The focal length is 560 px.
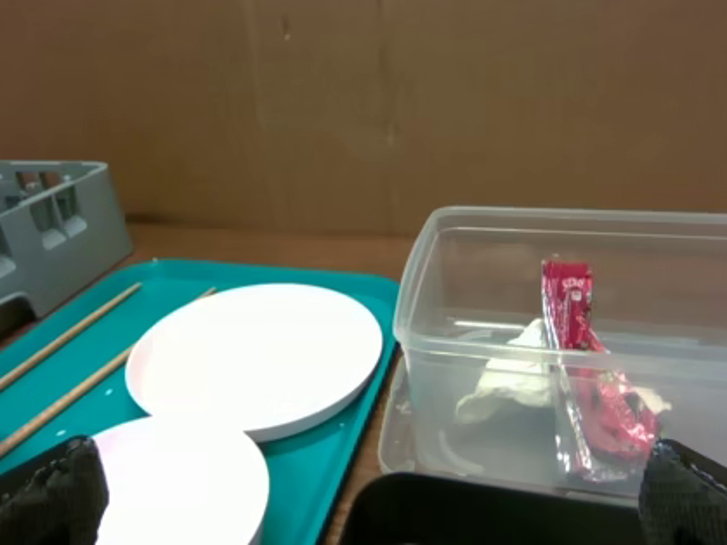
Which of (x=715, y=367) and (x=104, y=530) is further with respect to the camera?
(x=104, y=530)

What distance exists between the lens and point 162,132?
0.662 m

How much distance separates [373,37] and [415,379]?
37.9 cm

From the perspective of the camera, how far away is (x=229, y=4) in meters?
0.570

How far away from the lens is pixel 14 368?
1.426 feet

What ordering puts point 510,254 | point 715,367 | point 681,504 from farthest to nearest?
point 510,254 → point 715,367 → point 681,504

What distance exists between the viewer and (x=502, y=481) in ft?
1.028

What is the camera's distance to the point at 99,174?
1.946 feet

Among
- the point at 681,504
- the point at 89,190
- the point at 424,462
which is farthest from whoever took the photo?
the point at 89,190

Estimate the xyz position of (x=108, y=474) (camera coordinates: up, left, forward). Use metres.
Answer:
(-0.105, 0.133, 0.295)

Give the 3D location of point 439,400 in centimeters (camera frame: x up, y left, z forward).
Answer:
(-7.0, -4.2, 31.0)

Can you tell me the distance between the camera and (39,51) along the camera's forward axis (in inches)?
25.92

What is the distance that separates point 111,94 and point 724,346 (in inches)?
26.30

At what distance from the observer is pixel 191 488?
29.4 centimetres

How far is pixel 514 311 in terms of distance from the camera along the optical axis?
0.448m

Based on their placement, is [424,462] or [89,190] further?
[89,190]

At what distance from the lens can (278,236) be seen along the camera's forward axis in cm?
66.3

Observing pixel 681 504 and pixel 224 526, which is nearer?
pixel 681 504

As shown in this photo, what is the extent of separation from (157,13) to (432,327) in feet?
1.514

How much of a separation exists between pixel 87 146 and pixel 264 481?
0.586 metres

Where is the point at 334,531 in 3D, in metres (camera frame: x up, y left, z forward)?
(-0.136, 0.015, 0.297)

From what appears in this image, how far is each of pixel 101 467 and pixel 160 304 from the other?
17.71 inches
